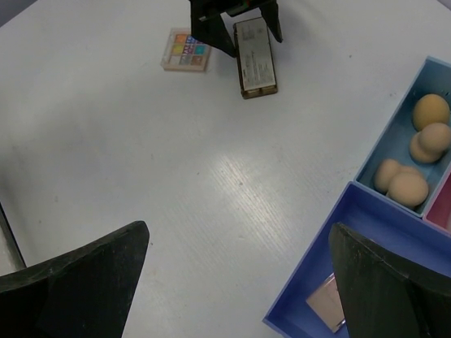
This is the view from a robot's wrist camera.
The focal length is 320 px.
Is the pinkish palette at [327, 301] within reach for the gripper fingertips if they can only go 10cm in a straight line? Write 1 for yes and 0 for no.
Answer: 0
Is the end effector positioned to the right of the blue-and-pink tray at [307, 273]? Write 1 for yes and 0 for no.
Answer: 0
